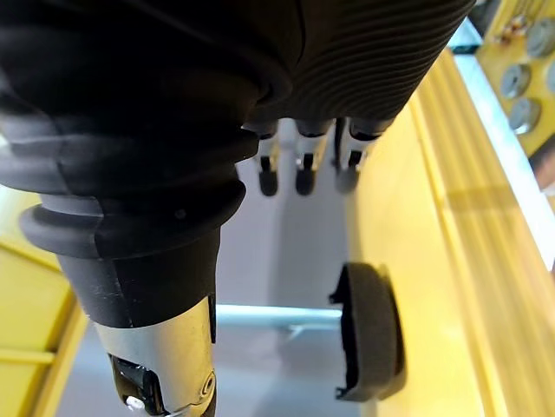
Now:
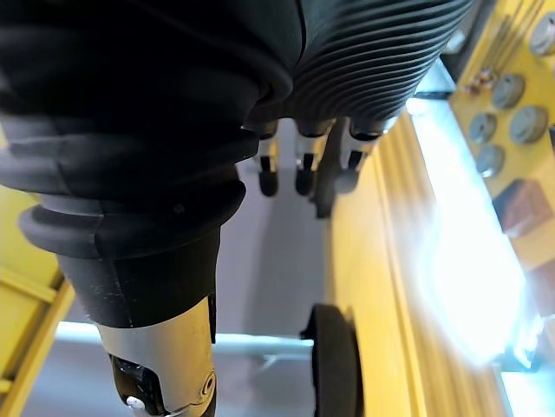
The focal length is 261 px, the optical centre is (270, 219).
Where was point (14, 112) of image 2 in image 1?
on the gripper
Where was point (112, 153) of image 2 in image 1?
on the gripper
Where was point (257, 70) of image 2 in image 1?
on the gripper
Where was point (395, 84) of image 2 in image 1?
on the gripper
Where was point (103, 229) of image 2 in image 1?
on the gripper
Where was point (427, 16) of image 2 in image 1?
on the gripper
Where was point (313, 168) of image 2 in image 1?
on the gripper
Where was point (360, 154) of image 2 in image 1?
on the gripper
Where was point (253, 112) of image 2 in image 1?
on the gripper
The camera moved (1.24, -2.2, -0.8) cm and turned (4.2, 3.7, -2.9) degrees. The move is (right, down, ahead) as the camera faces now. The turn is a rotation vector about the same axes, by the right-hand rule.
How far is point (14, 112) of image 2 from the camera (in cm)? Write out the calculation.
Same point in image 1: it moves with the camera, so can't triangulate
Depth ≈ 4.3 cm
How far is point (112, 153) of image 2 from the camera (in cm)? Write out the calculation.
Same point in image 1: it moves with the camera, so can't triangulate
Depth ≈ 4.8 cm
